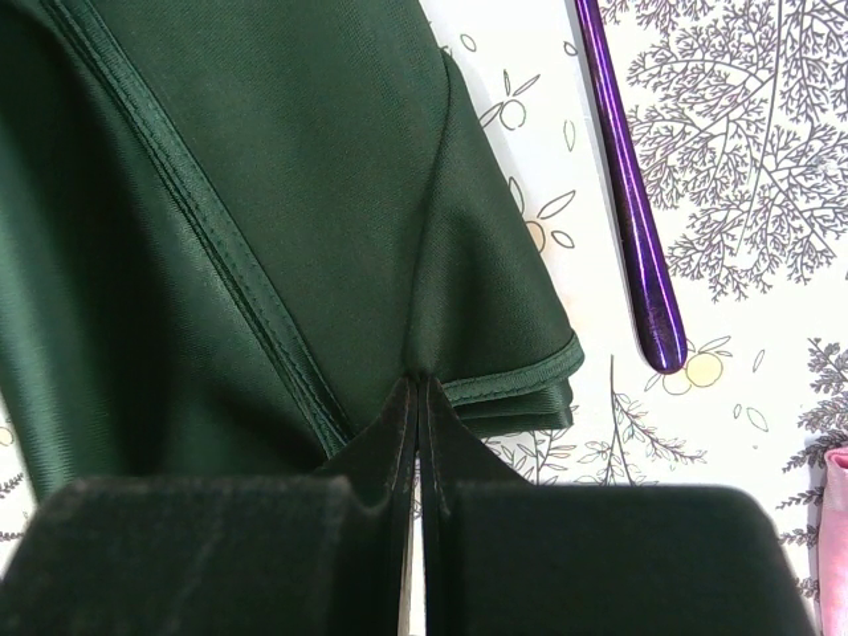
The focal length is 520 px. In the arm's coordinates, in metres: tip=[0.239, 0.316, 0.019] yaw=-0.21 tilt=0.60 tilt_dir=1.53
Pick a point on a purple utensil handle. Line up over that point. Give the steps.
Purple utensil handle: pixel (657, 321)
Going straight down, the gripper lands at: (419, 390)
Error right in the image ≈ 0.064 m
Error up in the image ≈ 0.022 m
Image right, in the arm's axes = (cos(yaw), sin(yaw)) = (cos(-0.21), sin(-0.21)) = (0.978, -0.208)
Image up, in the arm's axes = (-sin(yaw), cos(yaw)) = (0.208, 0.978)
Move = error right × image right + error up × image up = 0.064 × (0.978, -0.208) + 0.022 × (0.208, 0.978) = (0.067, 0.008) m
Goal = tip + move = (0.239, 0.316) + (0.067, 0.008) = (0.306, 0.324) m
Length of the move = √(0.067² + 0.008²) = 0.067 m
Lined up before the move (within 0.02 m)? 0.067 ≥ 0.02, so no
